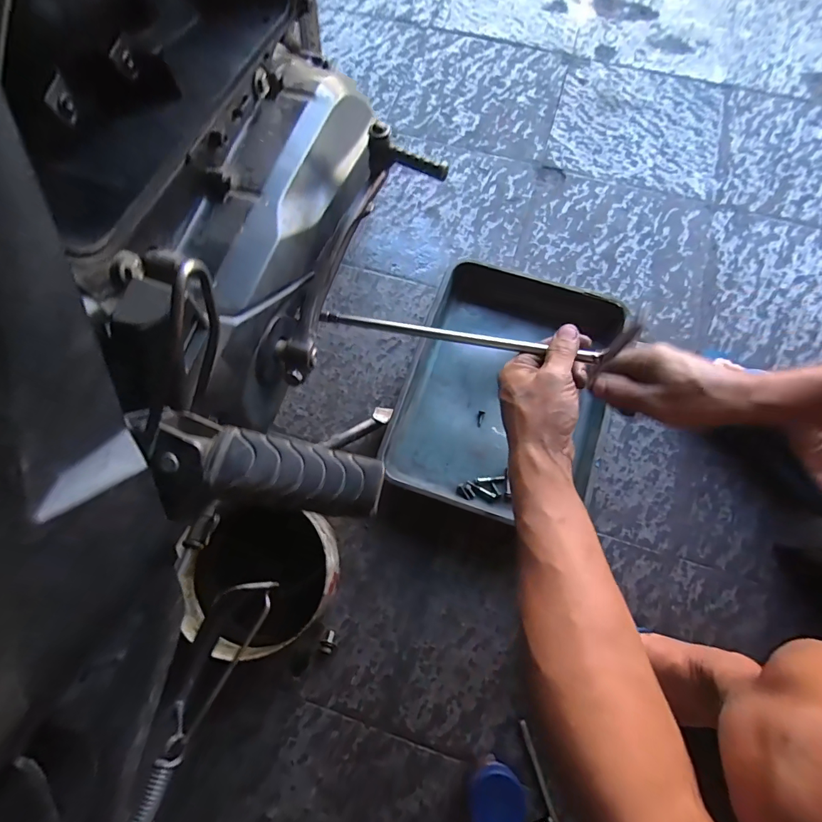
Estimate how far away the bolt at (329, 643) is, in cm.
52.1
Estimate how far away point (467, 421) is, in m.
0.573
